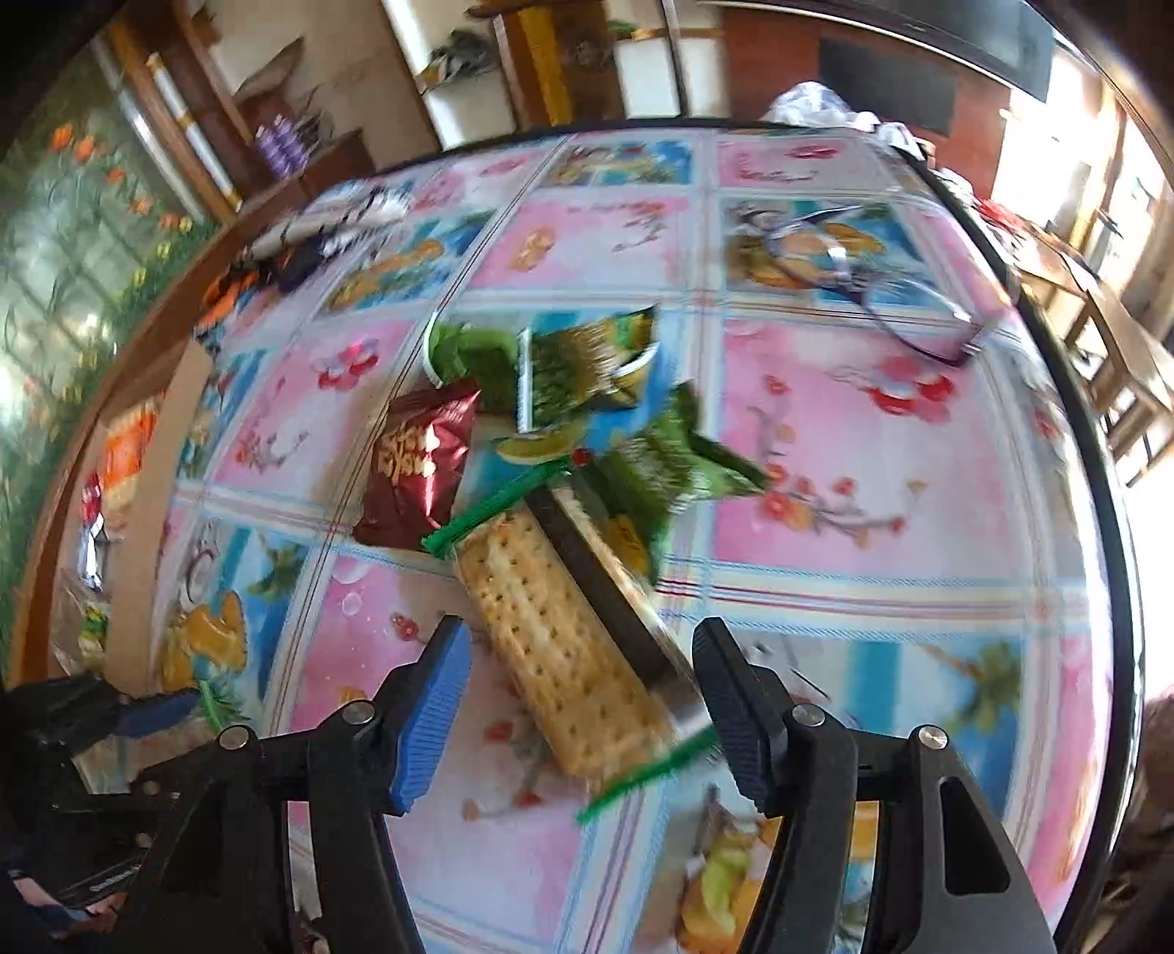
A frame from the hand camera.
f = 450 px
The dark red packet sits 0.157 m from the camera.
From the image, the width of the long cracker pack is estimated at 0.047 m.
